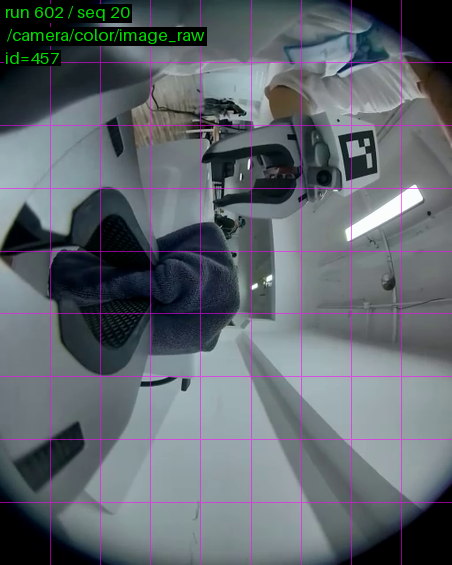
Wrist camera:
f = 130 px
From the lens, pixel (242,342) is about 2.13 m away.
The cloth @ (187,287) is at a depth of 0.10 m.
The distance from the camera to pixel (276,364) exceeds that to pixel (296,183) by 0.87 m.
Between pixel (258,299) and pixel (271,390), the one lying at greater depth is pixel (258,299).
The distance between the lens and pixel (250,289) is 4.57 m.
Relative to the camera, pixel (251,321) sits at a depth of 2.48 m.
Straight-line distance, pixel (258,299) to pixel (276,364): 3.65 m.
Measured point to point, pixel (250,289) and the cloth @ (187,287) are 4.59 m apart.
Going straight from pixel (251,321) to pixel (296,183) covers 2.54 m.
